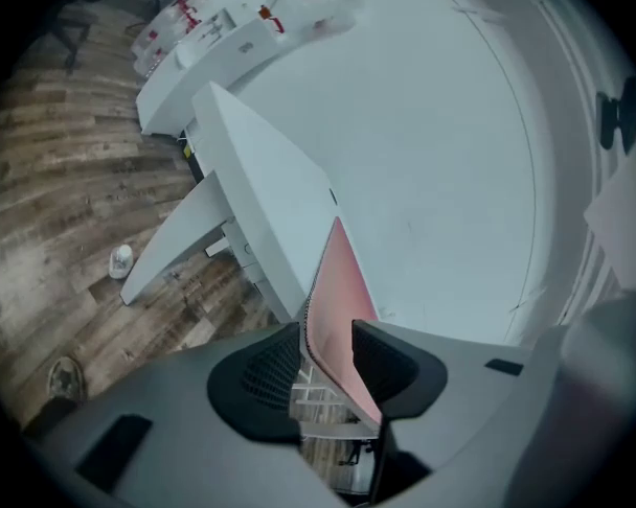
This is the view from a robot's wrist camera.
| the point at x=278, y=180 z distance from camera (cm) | 14 |
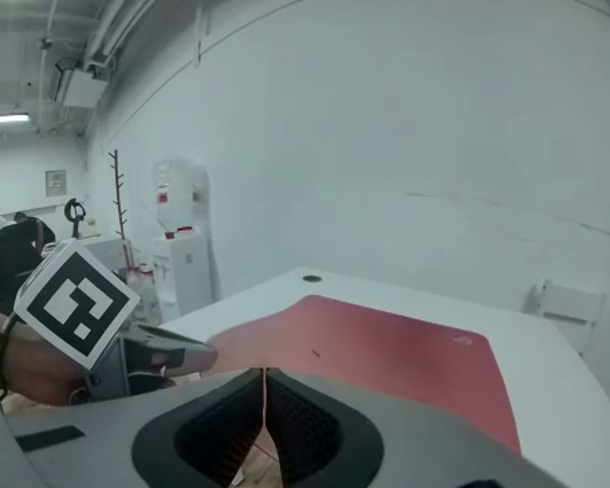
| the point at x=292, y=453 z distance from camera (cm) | 7 |
